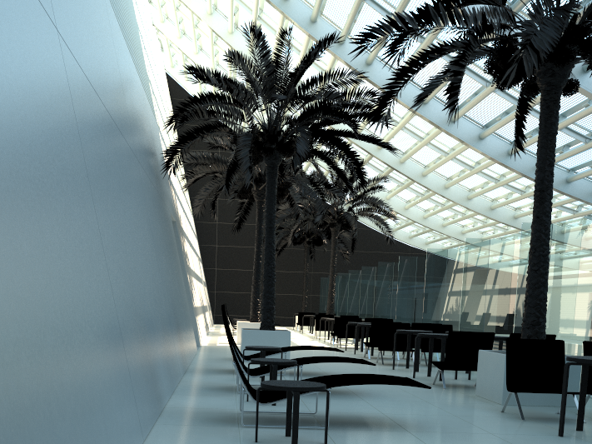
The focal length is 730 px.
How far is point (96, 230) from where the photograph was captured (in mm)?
5699

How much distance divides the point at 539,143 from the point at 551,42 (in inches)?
76.6

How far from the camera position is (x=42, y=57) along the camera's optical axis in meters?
5.09

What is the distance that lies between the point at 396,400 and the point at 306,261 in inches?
1096

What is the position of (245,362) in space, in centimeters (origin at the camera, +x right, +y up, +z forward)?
(-100, -274, 1423)

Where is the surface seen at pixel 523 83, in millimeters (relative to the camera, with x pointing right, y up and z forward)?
(3121, 1826, 10925)

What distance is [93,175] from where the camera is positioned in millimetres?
6222

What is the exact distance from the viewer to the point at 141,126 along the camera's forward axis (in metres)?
13.5

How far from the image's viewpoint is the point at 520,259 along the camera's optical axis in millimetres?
12319

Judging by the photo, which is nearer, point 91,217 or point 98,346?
point 98,346

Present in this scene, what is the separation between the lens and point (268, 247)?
1539cm

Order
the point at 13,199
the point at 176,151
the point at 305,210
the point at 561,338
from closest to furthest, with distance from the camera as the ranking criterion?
the point at 13,199
the point at 561,338
the point at 176,151
the point at 305,210

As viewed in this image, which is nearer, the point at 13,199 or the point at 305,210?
the point at 13,199

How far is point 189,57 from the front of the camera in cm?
3404

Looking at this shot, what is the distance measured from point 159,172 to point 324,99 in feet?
12.5

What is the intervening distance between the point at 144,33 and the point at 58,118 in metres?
18.5

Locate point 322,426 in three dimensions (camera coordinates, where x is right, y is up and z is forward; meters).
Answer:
(0.27, -1.92, 6.72)

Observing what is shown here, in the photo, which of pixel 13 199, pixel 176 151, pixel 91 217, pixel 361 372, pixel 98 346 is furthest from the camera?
pixel 176 151

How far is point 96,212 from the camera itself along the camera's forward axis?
19.3ft

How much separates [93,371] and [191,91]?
121 ft

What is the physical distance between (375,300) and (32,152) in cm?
2267

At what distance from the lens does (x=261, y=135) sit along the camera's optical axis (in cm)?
1572
